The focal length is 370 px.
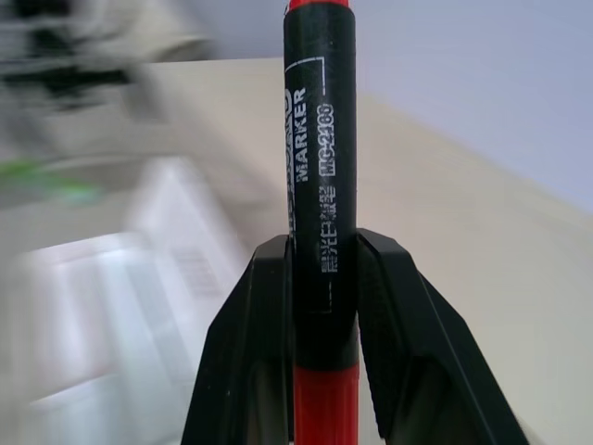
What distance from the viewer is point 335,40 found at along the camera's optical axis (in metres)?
0.08

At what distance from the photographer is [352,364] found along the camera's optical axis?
9.1 centimetres

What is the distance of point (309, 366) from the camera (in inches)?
3.51

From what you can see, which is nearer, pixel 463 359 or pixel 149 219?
pixel 463 359

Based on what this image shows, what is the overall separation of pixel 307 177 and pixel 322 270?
0.02 metres

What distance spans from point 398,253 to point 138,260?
333 mm

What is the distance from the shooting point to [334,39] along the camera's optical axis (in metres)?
0.08

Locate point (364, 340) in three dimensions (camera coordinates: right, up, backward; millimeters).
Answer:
(16, -26, -79)

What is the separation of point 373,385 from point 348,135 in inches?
2.10

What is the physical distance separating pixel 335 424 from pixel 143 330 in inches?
10.00

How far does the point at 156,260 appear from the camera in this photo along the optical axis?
0.35m

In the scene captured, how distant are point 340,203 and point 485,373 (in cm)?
4.3

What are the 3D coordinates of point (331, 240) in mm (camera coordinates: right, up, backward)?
(9, -4, -82)

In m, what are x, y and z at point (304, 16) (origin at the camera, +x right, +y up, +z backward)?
(0.003, 0.045, -0.079)

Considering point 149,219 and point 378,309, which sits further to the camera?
point 149,219

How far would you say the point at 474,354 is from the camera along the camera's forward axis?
0.197 ft

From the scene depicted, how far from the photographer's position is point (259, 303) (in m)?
0.07

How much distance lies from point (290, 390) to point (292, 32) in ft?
0.24

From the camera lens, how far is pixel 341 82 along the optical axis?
81 mm

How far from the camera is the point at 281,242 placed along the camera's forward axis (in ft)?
0.28
